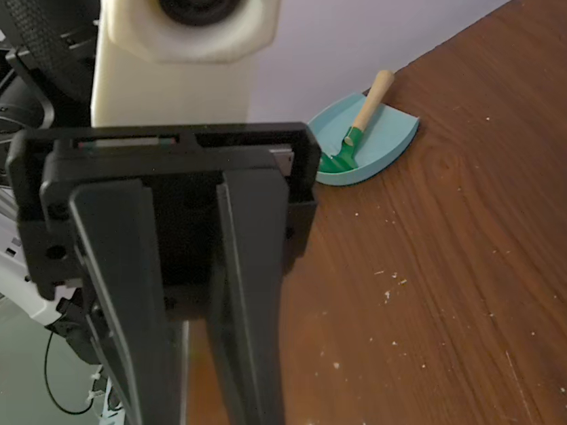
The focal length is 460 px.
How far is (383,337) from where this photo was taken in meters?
0.42

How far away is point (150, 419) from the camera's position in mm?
103

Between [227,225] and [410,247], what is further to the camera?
[410,247]

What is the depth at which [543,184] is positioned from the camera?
0.43 m

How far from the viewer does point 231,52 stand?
0.333 ft

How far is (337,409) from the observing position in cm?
40.1

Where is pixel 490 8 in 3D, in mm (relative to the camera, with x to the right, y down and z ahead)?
(267, -252, 629)

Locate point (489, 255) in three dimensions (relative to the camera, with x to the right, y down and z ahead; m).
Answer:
(0.173, 0.033, 0.418)

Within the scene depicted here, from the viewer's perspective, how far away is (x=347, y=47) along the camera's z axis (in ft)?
2.06

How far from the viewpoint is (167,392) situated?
107 mm

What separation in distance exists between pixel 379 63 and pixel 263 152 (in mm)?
550

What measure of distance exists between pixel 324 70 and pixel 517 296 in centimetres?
37.6

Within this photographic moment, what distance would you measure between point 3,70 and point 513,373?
0.39 metres

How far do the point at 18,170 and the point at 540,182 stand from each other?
431mm

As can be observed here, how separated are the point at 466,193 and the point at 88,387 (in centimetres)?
49.4

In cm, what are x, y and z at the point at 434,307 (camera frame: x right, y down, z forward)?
(12.6, 7.4, 41.5)

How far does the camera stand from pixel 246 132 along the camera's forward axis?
15.1 centimetres

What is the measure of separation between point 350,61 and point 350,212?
22.6 cm

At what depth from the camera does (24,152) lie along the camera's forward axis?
0.13 meters

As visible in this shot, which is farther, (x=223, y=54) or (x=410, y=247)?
(x=410, y=247)

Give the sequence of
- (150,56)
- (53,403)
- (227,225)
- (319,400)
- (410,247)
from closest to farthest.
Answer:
1. (150,56)
2. (227,225)
3. (319,400)
4. (410,247)
5. (53,403)

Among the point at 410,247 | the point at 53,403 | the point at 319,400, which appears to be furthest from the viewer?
the point at 53,403

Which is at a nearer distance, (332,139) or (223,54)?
(223,54)
